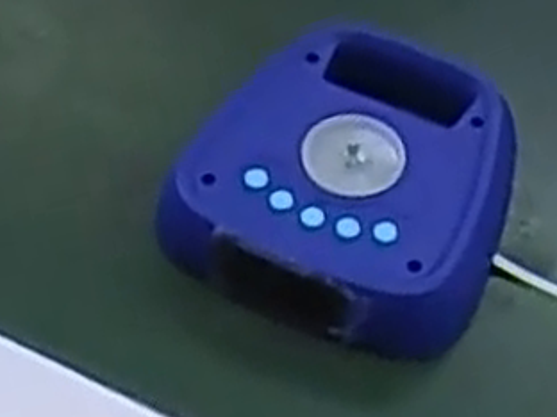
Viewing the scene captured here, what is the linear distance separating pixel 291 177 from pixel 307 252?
0.042m

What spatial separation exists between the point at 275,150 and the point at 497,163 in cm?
11.4

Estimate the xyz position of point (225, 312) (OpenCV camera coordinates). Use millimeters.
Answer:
(-25, 50, 662)

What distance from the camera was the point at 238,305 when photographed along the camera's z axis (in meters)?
0.658

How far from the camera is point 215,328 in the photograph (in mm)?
663

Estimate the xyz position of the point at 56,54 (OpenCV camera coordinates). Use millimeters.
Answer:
(-124, -87, 772)

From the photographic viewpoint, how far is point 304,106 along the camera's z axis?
698mm

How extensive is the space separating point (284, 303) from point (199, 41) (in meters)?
0.199

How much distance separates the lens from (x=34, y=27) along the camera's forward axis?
78.7cm

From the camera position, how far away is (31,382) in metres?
0.632

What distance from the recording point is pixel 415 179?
671 millimetres

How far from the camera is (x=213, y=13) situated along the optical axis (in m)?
0.801

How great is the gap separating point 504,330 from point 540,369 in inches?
1.04

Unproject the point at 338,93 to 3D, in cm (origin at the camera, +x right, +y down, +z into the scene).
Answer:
(3.1, -5.9, 70.3)

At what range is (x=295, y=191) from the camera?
664 millimetres

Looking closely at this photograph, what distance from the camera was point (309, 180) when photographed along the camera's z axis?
67.0 centimetres
